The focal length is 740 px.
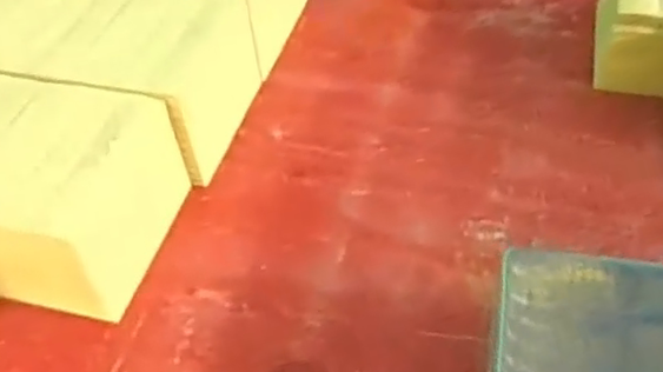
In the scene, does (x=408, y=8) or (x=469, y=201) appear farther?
(x=408, y=8)

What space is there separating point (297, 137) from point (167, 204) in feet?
0.500

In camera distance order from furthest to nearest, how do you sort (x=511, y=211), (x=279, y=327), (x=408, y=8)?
1. (x=408, y=8)
2. (x=511, y=211)
3. (x=279, y=327)

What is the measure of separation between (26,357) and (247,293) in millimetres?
186

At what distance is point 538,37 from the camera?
0.827 metres

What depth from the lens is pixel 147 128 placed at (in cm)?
62.8

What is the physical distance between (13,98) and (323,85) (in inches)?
12.40

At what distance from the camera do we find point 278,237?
0.675 m

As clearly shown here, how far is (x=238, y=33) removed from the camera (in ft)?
2.414

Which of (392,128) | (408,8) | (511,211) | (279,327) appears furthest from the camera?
(408,8)

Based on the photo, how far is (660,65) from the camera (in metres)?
0.714

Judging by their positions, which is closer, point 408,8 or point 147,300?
point 147,300

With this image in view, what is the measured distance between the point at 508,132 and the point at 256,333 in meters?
0.318

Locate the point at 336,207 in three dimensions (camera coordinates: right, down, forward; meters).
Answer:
(0.004, 0.020, 0.691)

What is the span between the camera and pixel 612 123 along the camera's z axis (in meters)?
0.725

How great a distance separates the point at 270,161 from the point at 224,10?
0.508ft

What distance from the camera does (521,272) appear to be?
50.9cm

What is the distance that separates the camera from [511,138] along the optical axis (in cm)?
72.7

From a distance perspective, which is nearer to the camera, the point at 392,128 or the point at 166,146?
the point at 166,146

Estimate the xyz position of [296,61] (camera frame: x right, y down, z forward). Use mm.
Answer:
(-40, -141, 828)

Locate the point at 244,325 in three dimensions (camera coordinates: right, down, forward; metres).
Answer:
(-0.072, 0.115, 0.616)

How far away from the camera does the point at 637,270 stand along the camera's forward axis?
0.512 meters

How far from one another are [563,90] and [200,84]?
0.370 meters
